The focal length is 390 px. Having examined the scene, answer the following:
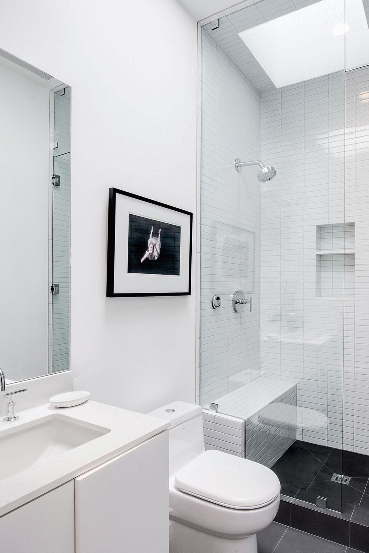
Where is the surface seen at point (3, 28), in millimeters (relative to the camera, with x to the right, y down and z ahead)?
(-573, -789, 1281)

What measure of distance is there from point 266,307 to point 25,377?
4.40 feet

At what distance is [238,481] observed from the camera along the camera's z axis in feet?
5.03

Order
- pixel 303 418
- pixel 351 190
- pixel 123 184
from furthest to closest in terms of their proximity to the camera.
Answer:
pixel 351 190
pixel 303 418
pixel 123 184

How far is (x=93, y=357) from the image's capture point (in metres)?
1.60

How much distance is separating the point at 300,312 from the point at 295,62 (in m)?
1.37

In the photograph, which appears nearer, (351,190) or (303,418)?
(303,418)

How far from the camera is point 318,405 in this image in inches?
81.1

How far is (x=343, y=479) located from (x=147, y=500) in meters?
1.40

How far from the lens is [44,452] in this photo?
48.3 inches

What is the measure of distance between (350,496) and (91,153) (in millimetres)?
2096

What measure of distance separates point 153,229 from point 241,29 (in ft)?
4.42

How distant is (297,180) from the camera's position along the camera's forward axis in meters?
2.13

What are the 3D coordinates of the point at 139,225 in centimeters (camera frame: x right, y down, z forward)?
(-20, -23, 180)

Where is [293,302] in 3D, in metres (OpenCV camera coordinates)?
(0.61, 0.15, 2.12)

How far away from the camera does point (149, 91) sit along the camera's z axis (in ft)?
6.30

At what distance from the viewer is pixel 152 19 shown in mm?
1941

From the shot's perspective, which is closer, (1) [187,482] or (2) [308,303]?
(1) [187,482]

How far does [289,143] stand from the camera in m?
2.16

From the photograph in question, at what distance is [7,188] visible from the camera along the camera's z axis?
4.23 feet

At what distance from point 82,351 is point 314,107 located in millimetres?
1723

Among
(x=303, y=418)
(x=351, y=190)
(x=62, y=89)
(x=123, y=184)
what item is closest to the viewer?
(x=62, y=89)
